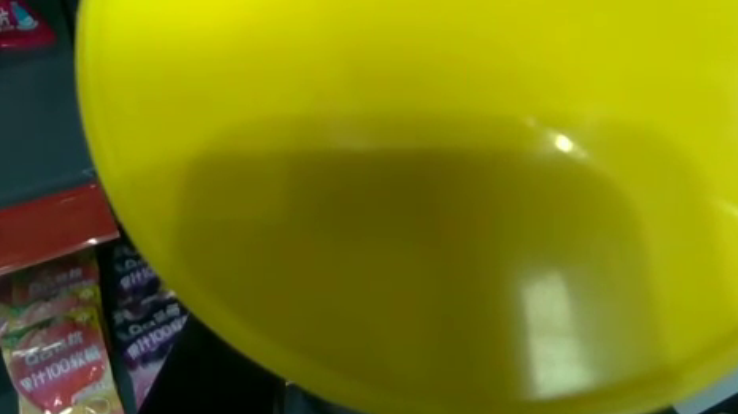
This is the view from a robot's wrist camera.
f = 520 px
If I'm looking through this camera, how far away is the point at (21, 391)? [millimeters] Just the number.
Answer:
600
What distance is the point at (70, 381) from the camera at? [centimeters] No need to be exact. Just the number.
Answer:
61
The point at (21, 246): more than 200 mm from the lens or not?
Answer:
yes
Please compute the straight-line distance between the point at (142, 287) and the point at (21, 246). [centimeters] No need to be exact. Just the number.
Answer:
43
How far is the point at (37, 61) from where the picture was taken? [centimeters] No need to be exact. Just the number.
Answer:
38
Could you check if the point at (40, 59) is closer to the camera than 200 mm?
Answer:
no
